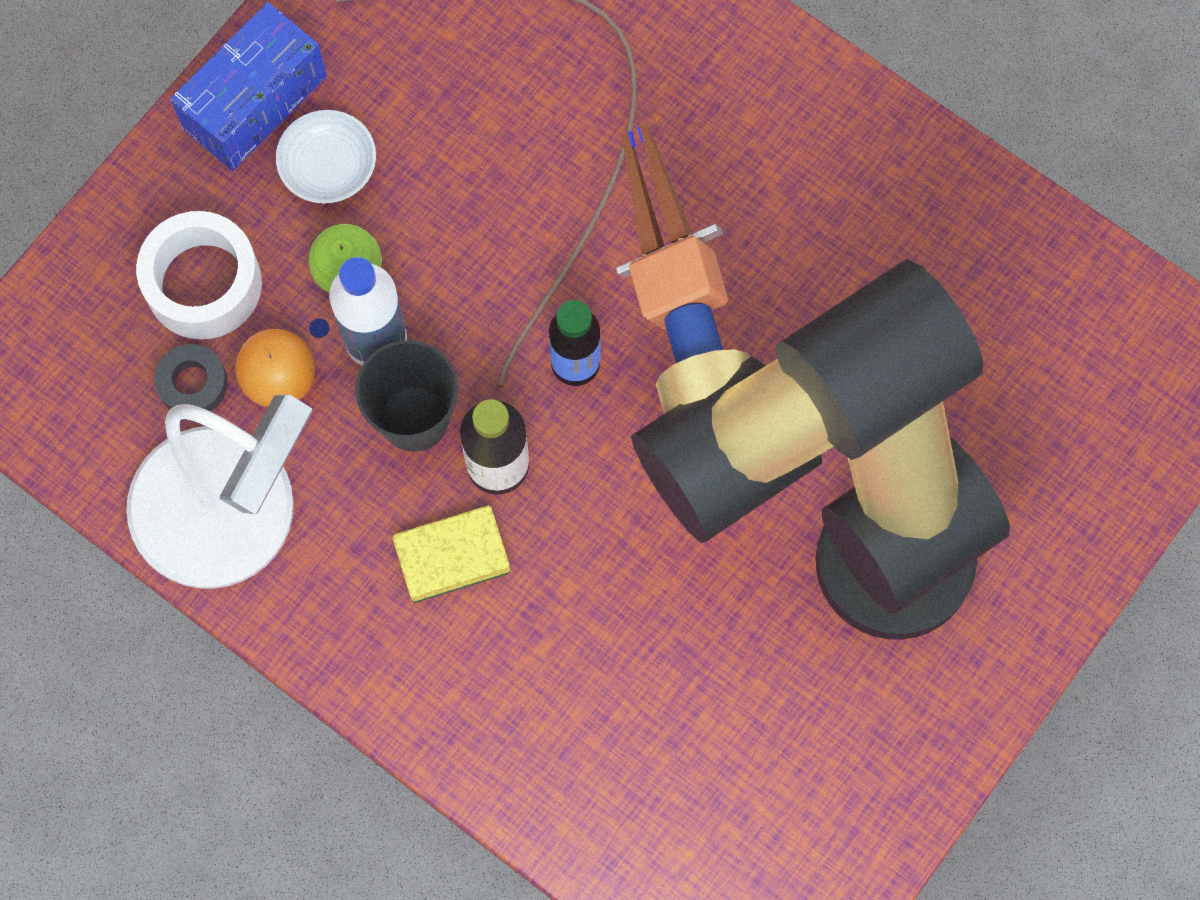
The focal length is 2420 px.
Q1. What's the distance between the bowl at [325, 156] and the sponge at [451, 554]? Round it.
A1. 0.4 m.

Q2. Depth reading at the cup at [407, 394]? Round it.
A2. 2.2 m.

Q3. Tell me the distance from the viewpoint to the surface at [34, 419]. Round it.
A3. 2.2 m.

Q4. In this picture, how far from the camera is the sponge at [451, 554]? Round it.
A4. 2.1 m.

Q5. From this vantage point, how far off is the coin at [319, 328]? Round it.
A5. 2.2 m.

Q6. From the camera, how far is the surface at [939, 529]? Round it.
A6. 1.9 m.

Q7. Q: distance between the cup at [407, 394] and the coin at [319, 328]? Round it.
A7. 0.1 m.

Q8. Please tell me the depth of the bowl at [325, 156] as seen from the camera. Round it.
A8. 2.2 m.

